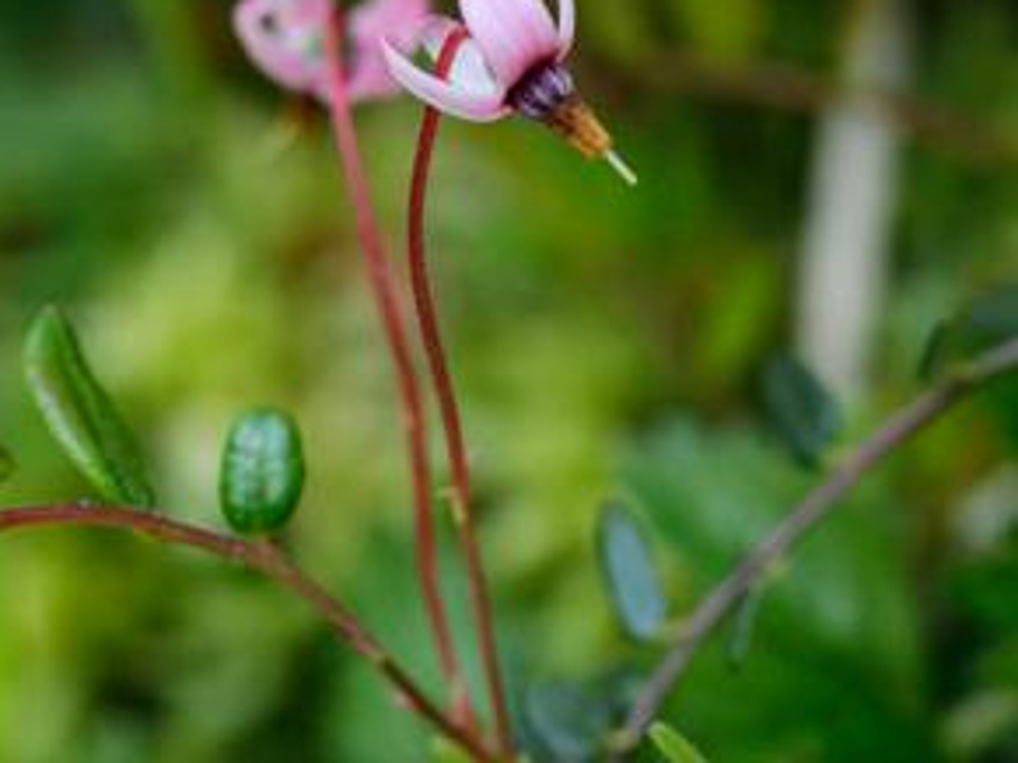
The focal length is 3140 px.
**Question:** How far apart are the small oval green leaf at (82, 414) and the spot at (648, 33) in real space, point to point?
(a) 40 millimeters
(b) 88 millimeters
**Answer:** b

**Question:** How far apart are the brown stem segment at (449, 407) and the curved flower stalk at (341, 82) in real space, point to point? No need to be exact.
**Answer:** 18 millimeters

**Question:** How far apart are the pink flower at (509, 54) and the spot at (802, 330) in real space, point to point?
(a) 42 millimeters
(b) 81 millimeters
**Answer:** b

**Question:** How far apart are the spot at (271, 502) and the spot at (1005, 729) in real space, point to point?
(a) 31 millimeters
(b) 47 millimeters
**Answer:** b

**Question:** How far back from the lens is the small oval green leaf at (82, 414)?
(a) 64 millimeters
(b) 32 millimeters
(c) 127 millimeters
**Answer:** c

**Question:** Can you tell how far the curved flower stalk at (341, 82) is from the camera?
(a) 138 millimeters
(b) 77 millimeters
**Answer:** a

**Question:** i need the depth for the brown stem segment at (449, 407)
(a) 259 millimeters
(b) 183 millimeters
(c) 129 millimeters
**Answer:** c

